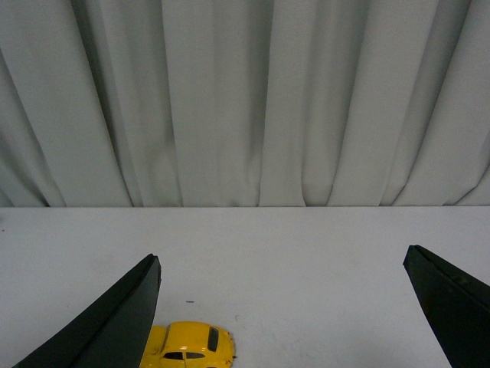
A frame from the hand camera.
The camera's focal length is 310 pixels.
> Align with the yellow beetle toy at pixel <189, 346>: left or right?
left
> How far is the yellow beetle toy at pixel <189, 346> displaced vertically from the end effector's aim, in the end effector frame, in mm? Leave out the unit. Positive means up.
-211
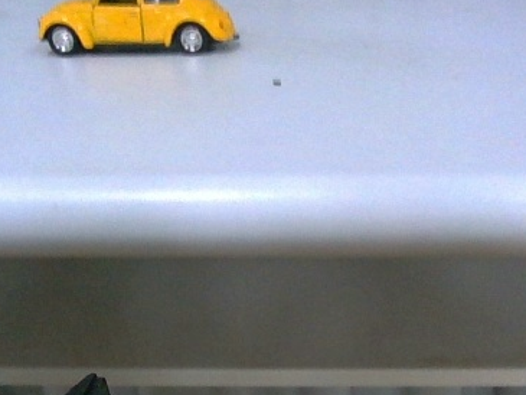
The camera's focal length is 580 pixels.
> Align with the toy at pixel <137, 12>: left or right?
left
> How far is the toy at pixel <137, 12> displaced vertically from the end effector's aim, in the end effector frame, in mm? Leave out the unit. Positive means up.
17
